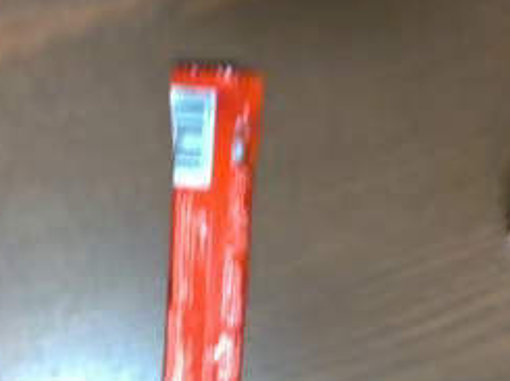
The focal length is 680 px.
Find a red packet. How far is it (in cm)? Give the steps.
Position in the image: (215, 94)
Edge pixels: (172, 275), (247, 277)
Size in the image = sqrt((247 - 172)**2 + (277 - 275)**2) = 75 px
Actual size ~ 2.7 cm
Distance = focal length * actual size / size in the image = 680 * 2.7 / 75 = 24.5 cm
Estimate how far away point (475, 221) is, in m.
0.253
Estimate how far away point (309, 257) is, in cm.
25.1
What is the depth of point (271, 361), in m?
0.255
